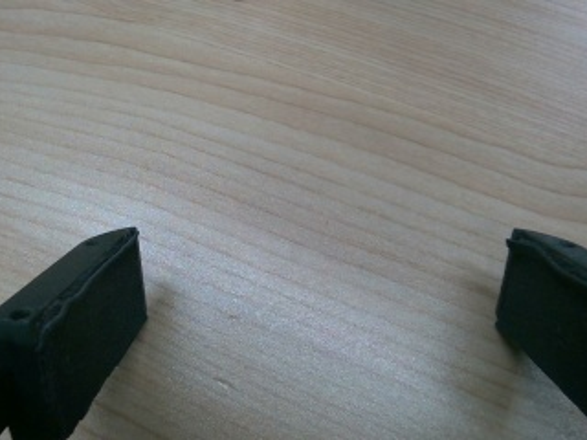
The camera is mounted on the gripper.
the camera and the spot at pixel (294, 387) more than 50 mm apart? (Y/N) Y
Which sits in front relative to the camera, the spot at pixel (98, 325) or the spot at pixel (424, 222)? the spot at pixel (98, 325)
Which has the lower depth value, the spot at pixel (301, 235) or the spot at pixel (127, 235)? the spot at pixel (127, 235)
